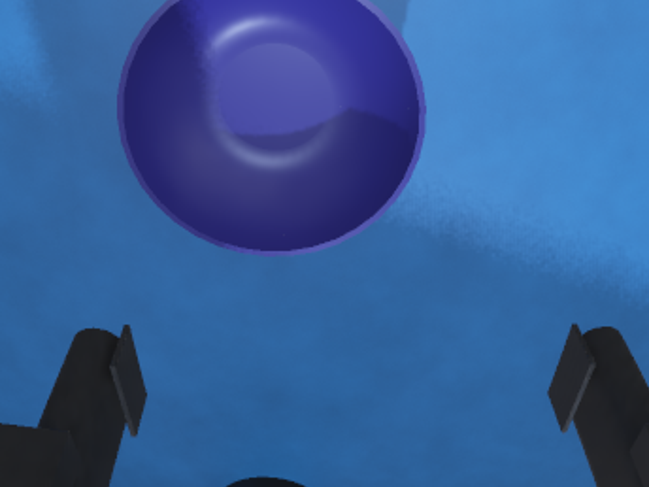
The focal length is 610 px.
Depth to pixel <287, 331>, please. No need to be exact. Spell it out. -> three hundred eighty millimetres
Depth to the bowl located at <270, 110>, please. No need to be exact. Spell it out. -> three hundred one millimetres
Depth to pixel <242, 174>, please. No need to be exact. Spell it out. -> three hundred fifteen millimetres
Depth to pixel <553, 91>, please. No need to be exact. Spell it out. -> two hundred ninety-seven millimetres
